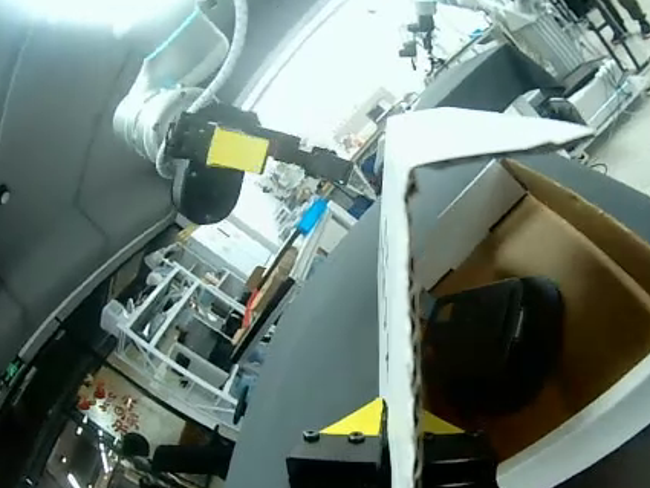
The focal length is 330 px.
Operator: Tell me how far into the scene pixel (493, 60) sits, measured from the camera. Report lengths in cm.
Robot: Somewhere near 90.0 centimeters.
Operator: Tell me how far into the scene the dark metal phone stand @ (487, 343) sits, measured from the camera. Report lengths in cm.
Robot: Somewhere near 14.4 centimeters.
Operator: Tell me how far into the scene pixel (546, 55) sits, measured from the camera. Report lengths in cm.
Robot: Somewhere near 127.2 centimeters.
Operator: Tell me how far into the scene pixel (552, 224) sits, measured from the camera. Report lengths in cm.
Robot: Somewhere near 18.1 centimeters.
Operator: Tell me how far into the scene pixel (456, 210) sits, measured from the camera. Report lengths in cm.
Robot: Somewhere near 23.7 centimeters.
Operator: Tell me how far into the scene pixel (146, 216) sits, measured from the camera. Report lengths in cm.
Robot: Somewhere near 394.4 centimeters.
